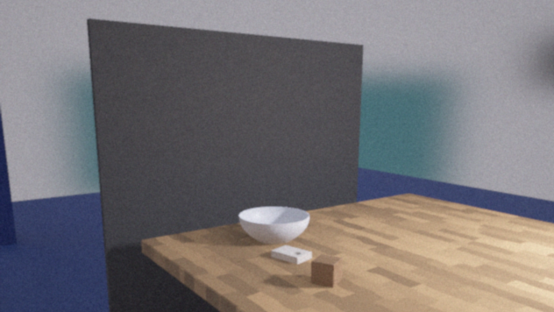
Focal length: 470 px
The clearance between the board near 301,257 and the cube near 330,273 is 3 inches.
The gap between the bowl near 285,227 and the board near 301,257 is 1 inch.
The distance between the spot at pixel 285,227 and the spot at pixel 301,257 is 3 inches.
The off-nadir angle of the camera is 83 deg.
